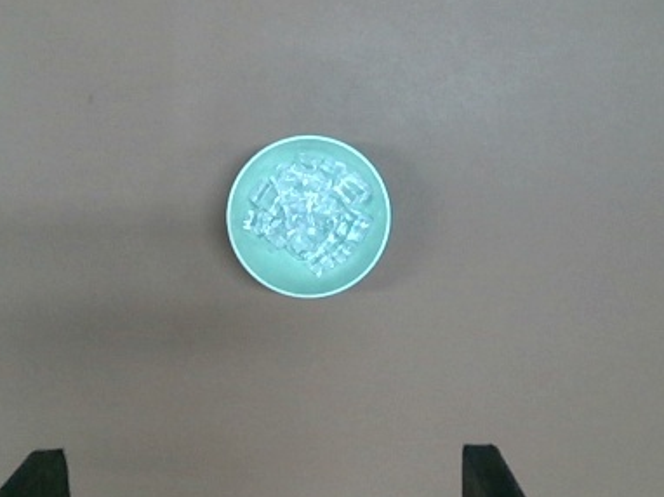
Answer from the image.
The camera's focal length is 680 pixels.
depth to the spot at (426,292) (m):
0.620
the spot at (584,80) camera distance (m):
0.593
measured depth of the spot at (475,4) (m):
0.579
the spot at (239,132) z distance from camera (m):
0.590
camera-to-spot at (376,343) distance (m):
0.626
distance from camera to the spot at (374,400) (m):
0.636
the spot at (419,146) depth (m):
0.598
